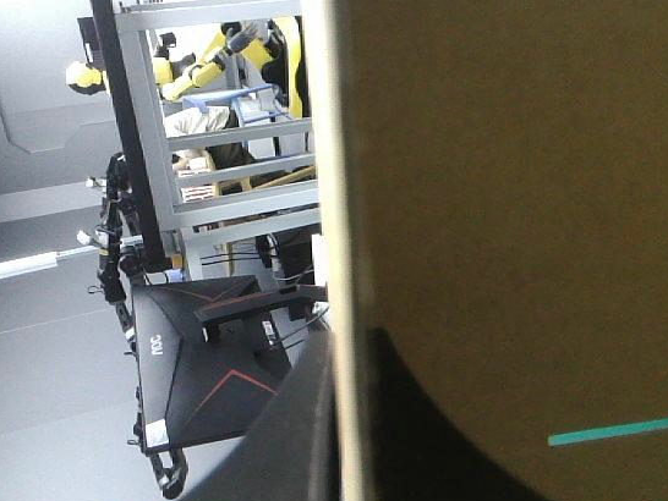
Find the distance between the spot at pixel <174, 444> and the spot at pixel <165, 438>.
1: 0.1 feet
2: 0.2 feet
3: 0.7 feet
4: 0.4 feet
1
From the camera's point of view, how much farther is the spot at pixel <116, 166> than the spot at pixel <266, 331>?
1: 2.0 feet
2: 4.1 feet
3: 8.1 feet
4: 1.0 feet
1
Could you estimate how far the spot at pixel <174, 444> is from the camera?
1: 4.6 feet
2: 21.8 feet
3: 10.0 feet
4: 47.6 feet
1
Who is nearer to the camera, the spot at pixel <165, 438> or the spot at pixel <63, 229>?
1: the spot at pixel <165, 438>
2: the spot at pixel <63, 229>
1
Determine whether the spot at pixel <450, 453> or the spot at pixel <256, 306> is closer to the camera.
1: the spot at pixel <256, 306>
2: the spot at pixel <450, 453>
2
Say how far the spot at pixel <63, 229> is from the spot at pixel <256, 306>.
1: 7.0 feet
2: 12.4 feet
2
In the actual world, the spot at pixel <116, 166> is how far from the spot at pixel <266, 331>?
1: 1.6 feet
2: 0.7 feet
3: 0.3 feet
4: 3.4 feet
4
